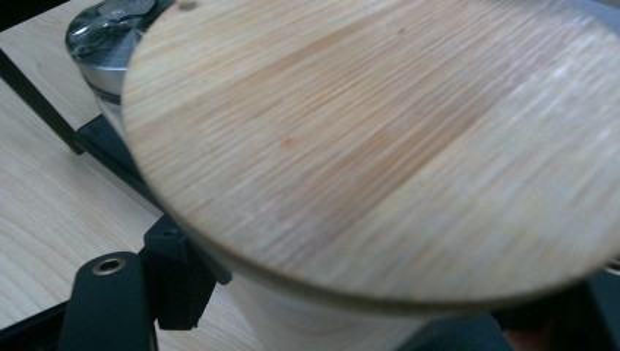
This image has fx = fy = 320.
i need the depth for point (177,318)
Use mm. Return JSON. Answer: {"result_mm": 80}
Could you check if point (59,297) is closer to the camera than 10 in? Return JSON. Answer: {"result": true}
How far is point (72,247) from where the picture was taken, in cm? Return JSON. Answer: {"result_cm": 20.2}
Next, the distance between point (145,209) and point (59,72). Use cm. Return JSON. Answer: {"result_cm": 18.3}
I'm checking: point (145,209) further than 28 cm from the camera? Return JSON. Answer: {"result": false}
